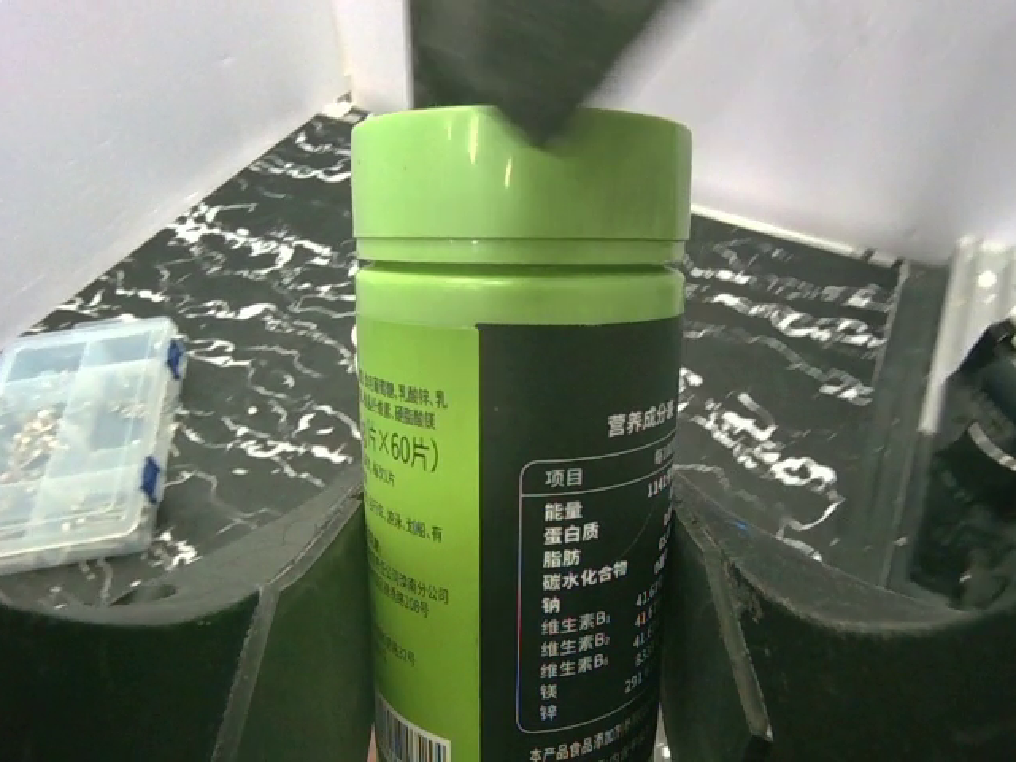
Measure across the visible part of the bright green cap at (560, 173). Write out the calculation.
Real size ≈ 4.6 cm
Edges: (353, 180), (690, 170)
Size in pixels = √((690 - 353)² + (180 - 170)²) = 337 px
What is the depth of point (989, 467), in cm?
42.5
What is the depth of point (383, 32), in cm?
82.2
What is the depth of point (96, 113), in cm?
63.1
